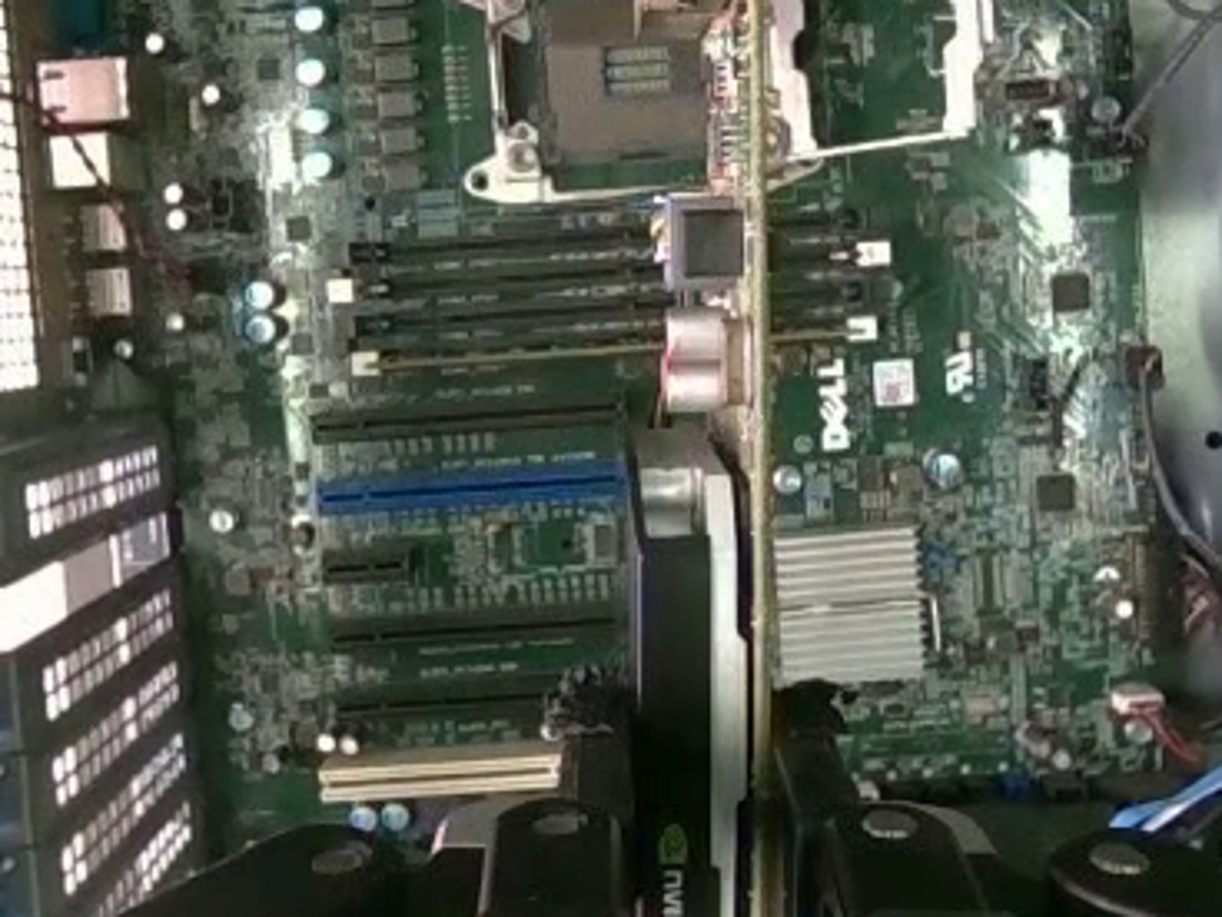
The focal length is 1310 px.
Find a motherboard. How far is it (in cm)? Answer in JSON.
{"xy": [413, 224], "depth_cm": 37.9}
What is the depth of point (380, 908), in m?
0.097
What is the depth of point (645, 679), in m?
0.139
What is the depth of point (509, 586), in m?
0.383
